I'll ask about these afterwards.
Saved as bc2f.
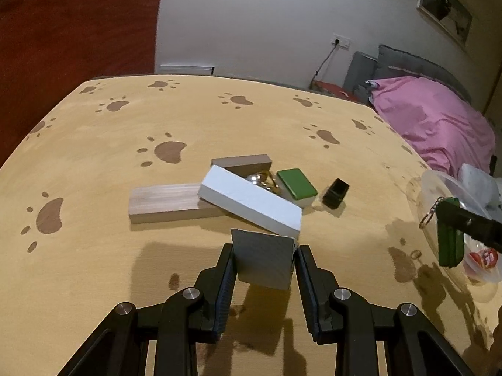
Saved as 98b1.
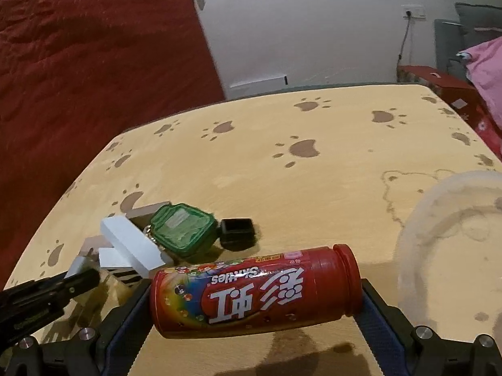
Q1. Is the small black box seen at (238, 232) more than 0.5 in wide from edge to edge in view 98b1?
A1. Yes

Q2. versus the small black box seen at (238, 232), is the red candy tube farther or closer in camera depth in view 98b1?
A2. closer

